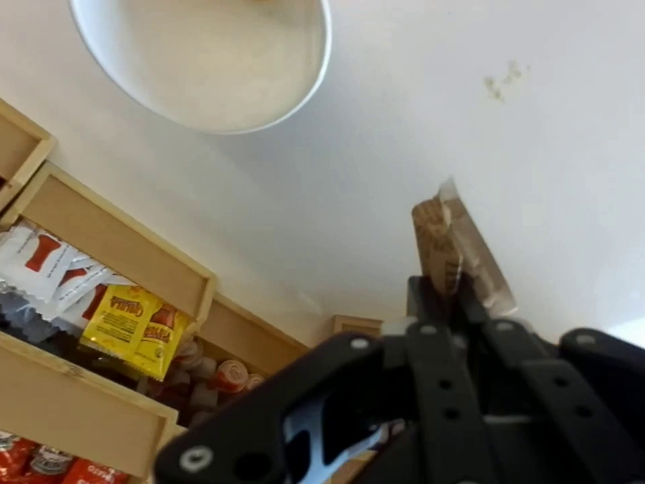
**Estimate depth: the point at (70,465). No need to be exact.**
about 13 in

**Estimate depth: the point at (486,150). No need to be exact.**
about 13 in

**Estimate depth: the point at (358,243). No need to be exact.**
about 16 in

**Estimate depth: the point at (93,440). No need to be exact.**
about 13 in

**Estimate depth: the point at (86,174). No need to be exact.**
about 15 in

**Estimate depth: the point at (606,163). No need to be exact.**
about 13 in

